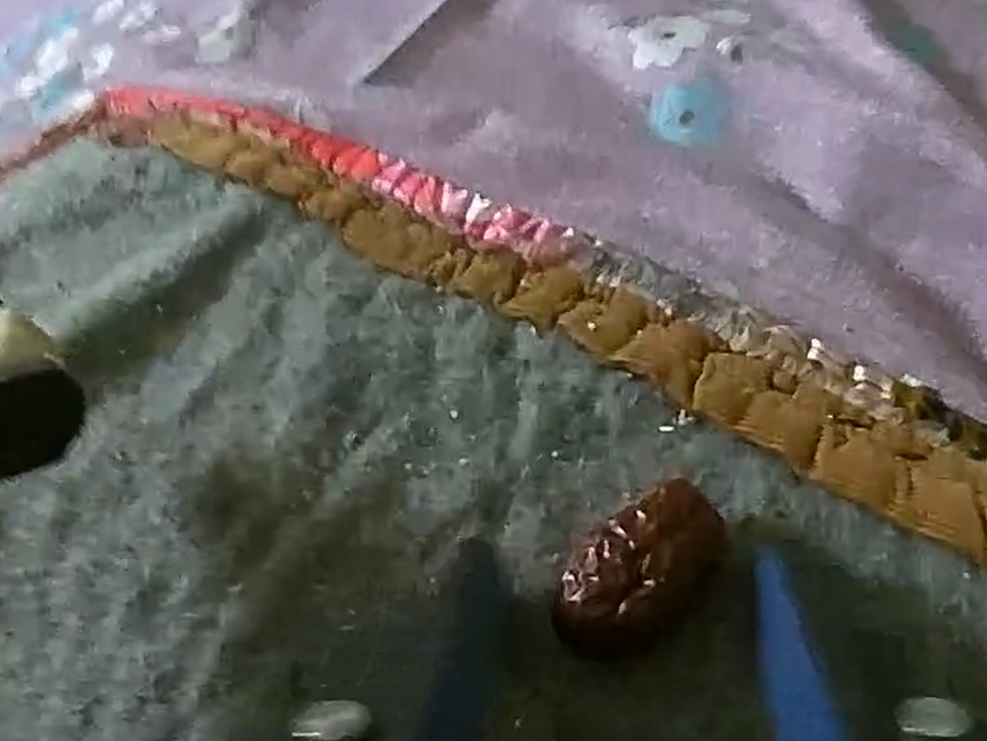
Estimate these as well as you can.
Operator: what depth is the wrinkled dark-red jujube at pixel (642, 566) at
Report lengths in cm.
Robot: 11.4 cm.
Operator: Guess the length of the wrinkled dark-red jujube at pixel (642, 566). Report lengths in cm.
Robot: 3.0 cm.
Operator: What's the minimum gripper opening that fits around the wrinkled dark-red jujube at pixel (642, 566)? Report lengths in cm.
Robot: 1.8 cm.
